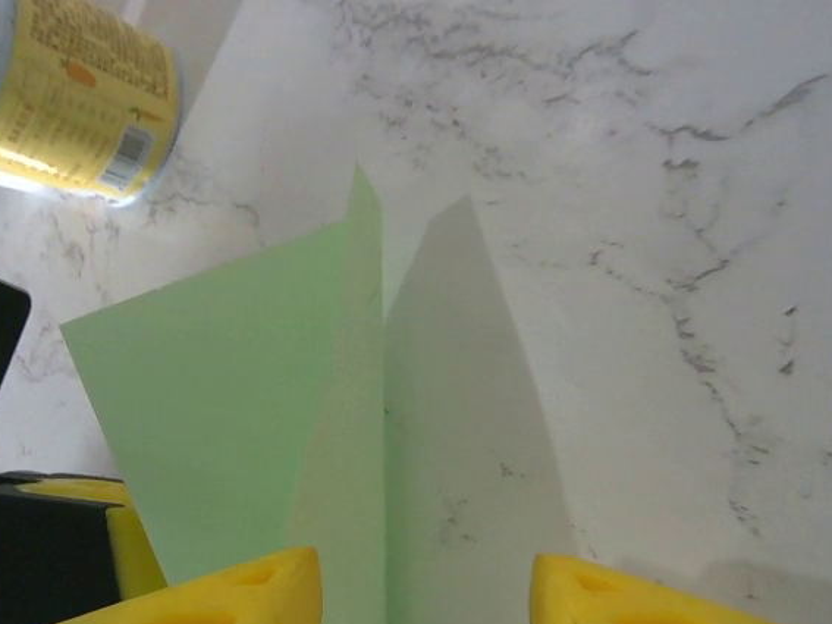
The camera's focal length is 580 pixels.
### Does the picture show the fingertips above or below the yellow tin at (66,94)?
below

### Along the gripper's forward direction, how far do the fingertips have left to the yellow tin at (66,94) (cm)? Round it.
15 cm

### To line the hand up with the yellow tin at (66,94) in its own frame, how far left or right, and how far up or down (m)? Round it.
0.13 m left, 0.07 m up

